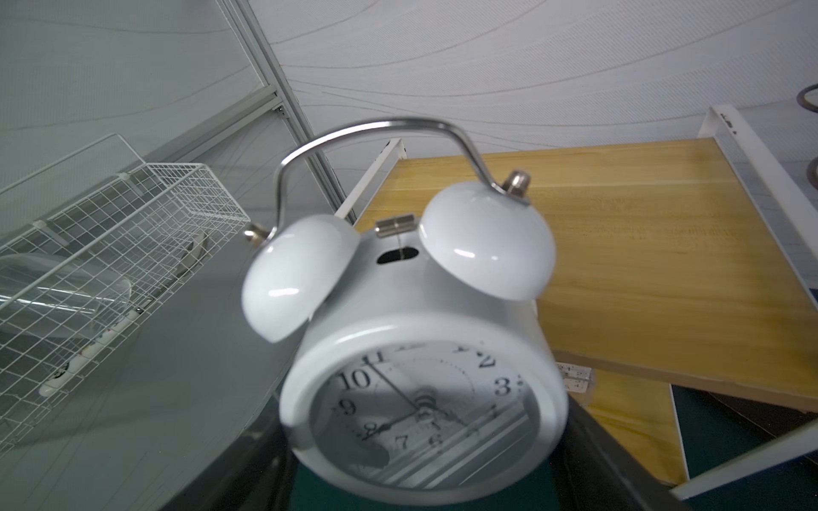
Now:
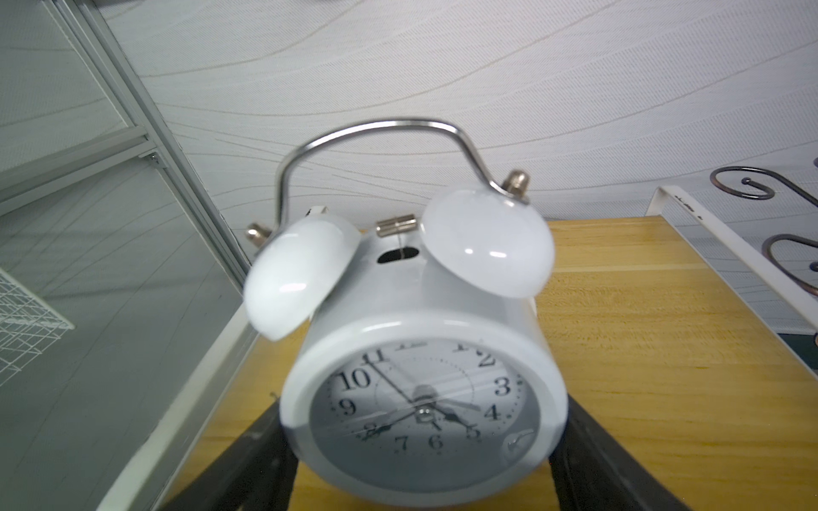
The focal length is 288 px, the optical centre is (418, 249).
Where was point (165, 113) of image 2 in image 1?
[287, 72]
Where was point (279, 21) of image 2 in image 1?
out of view
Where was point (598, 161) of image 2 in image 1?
[684, 89]
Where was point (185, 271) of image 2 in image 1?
[302, 200]
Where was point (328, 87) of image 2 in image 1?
[408, 36]
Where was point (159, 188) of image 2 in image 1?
[284, 134]
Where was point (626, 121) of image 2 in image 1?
[723, 38]
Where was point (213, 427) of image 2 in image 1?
hidden
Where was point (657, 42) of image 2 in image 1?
out of view
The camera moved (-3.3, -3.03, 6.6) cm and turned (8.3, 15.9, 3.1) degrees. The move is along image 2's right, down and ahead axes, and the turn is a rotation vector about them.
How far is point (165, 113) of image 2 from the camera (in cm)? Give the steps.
In image 1: (287, 72)
Lens distortion: small, but non-square pixels can throw off triangulation
Depth ≈ 42.3 cm
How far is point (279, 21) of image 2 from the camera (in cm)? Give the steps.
In image 1: out of view, so can't triangulate
Depth ≈ 33.4 cm
